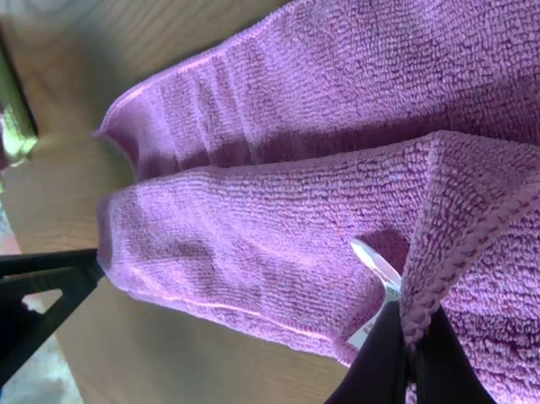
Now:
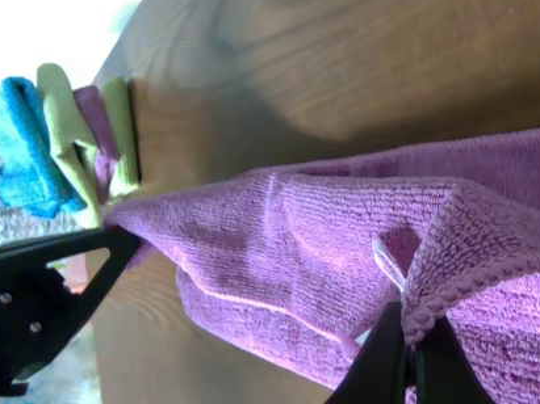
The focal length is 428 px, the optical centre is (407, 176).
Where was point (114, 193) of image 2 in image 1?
[12, 151]
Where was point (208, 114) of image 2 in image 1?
[78, 36]
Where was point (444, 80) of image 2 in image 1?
out of view
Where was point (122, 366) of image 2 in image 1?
[77, 332]
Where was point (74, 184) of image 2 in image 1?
out of view
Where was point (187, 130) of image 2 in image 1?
[63, 61]
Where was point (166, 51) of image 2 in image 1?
out of view
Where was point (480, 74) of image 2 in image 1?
out of view
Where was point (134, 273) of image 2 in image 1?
[60, 235]
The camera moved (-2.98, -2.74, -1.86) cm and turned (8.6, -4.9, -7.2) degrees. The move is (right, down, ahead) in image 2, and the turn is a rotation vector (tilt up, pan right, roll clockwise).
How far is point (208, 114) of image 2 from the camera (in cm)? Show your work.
In image 1: (78, 36)
Lens distortion: small
Corrected for the turn = (78, 36) rotated by (-8.6, 4.9, 7.2) degrees = (158, 76)
Shift in x = 158 - 208 = -50 px
Pixels from centre = 158 - 407 = -249 px
Depth = (focal length × move right - pixels from centre × move ahead) / shift = (428 × (-2.98) - (-249) × (-1.86)) / (-50) = (-1275.44 - 463.14) / (-50) = -1738.58 / (-50) = 34.8 cm
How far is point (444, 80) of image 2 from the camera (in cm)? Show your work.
In image 1: out of view, so can't triangulate
Estimated depth ≈ 17.2 cm
